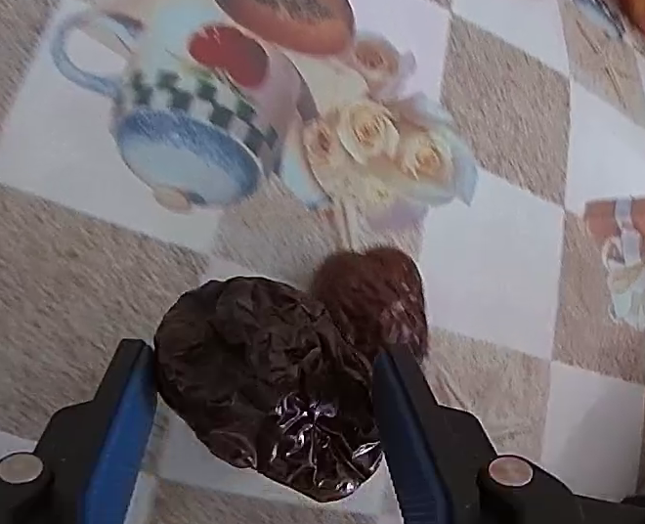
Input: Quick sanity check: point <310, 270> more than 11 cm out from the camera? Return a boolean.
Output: true
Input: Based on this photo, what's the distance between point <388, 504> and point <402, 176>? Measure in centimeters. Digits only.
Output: 10.1
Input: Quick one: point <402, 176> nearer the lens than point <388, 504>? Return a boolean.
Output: false
